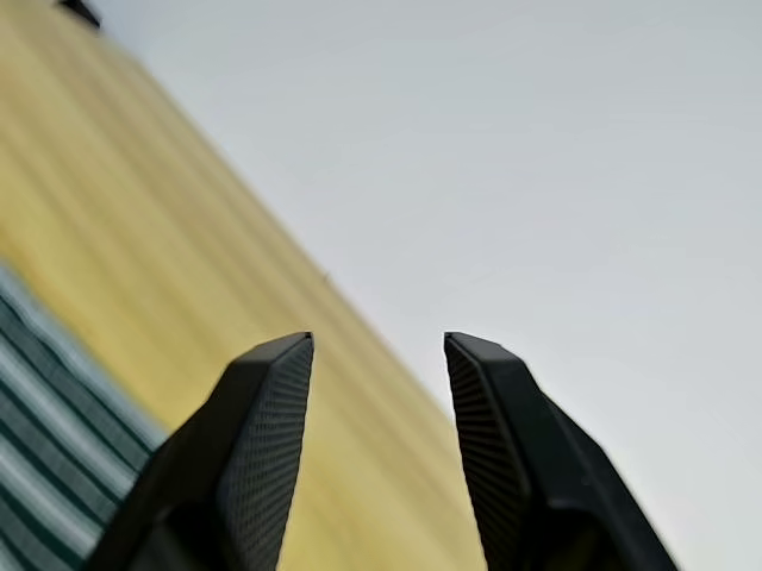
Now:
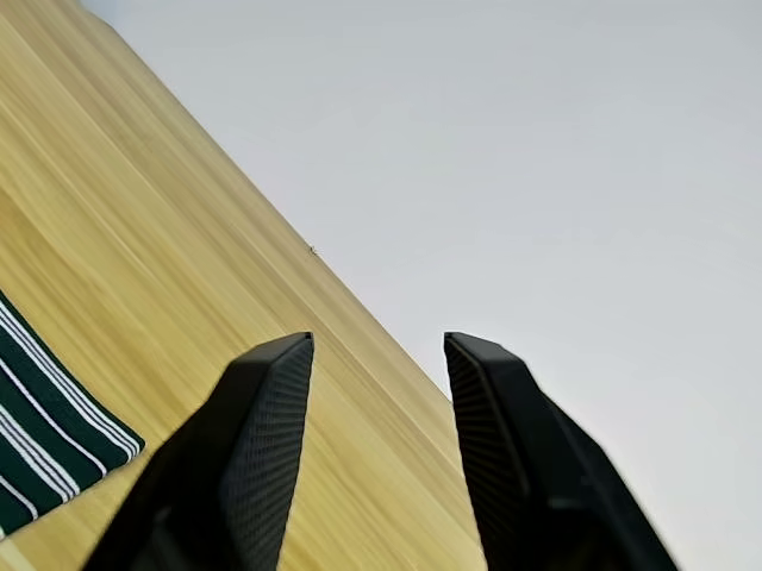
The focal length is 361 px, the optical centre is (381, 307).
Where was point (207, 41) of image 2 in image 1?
[228, 80]
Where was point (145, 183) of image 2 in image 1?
[158, 218]
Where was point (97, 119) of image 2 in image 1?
[114, 155]
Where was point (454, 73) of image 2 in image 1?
[470, 104]
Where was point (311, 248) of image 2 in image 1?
[324, 277]
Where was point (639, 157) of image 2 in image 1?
[669, 184]
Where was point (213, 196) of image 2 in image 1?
[227, 229]
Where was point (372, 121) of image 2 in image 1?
[387, 153]
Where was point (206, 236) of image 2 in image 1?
[216, 269]
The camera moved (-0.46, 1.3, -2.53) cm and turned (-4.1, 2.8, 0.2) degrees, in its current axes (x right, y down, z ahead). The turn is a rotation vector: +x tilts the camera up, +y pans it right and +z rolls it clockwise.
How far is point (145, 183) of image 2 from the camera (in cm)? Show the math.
In image 1: (158, 218)
Lens distortion: small
Without the rotation = (158, 218) rotated by (4.1, -2.8, -0.2) degrees = (127, 187)
Disparity in x = 127 − 145 = -18 px
Pixels from centre = 127 − 381 = -254 px
Depth = (focal length × move right − pixels from centre × move ahead) / disparity = (361 × (-0.46) − (-254) × (-2.53)) / (-18) = (-166.06 − 642.62) / (-18) = -808.68 / (-18) = 44.9 cm
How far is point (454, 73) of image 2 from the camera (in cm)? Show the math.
In image 1: (470, 104)
Lens distortion: small
Without the rotation = (470, 104) rotated by (4.1, -2.8, -0.2) degrees = (454, 71)
Disparity in y = 71 − 73 = -2 px, too small to triangulate
Depth ≈ 62.3 cm
